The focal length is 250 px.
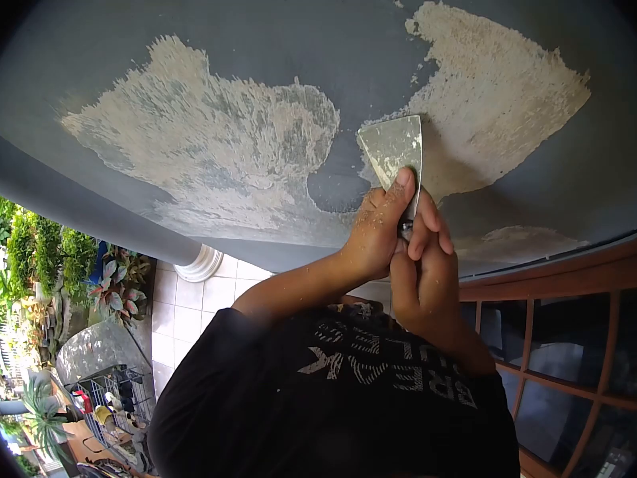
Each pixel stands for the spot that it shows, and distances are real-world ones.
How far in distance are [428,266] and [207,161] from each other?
27.8cm

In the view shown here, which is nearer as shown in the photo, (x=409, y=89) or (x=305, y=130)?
(x=409, y=89)

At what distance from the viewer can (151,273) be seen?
1.744m

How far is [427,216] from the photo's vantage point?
18.7cm

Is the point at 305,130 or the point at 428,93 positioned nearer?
the point at 428,93

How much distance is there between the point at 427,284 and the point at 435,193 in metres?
0.167

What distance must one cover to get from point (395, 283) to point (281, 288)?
154 millimetres

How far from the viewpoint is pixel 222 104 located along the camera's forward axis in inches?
6.98

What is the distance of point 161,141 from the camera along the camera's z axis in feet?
0.734

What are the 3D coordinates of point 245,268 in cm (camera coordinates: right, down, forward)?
(-57.8, 23.6, 187.9)

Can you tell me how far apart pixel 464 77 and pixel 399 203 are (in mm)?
116

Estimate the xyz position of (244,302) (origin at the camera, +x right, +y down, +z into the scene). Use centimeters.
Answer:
(-10.8, 9.1, 33.8)

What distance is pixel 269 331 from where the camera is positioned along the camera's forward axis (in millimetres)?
249

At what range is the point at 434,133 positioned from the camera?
0.191m

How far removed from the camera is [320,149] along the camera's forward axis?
245 millimetres

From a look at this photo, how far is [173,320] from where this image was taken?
5.609 ft

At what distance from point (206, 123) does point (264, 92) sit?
0.074 m

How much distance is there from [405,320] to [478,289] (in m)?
0.991

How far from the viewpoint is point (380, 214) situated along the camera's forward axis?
0.200 metres

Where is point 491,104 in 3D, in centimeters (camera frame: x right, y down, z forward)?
(13.5, -10.8, 13.5)
